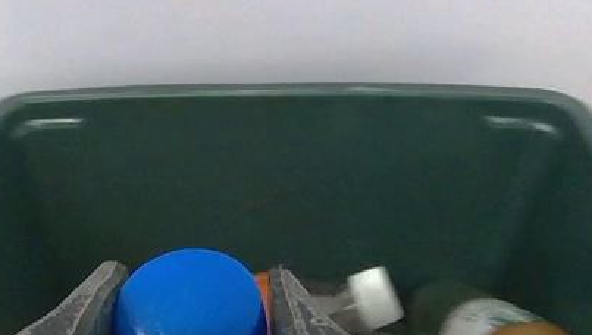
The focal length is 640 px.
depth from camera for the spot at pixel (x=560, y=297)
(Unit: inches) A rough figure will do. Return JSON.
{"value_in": 13}

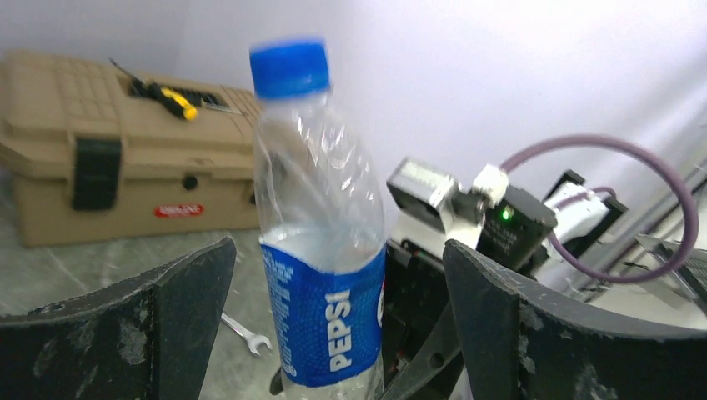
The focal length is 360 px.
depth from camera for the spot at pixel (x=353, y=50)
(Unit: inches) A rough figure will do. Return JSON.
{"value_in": 28}

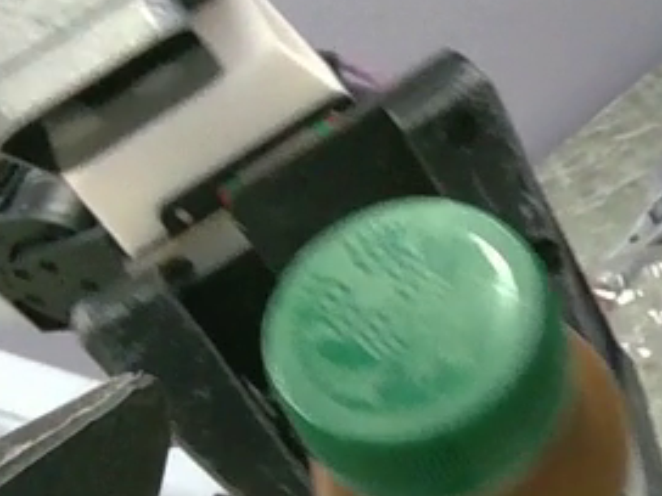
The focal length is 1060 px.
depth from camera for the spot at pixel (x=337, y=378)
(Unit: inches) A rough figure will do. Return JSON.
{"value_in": 5}

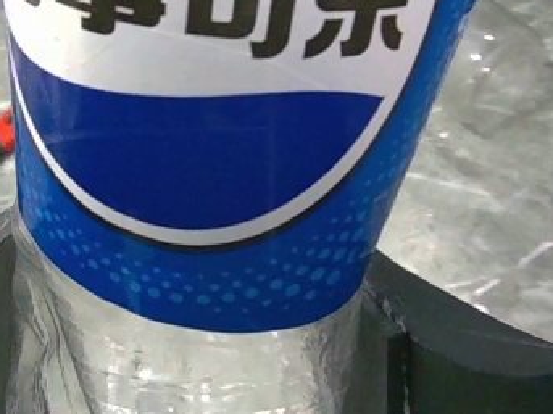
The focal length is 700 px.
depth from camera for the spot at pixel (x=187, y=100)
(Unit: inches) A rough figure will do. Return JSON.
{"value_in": 3}

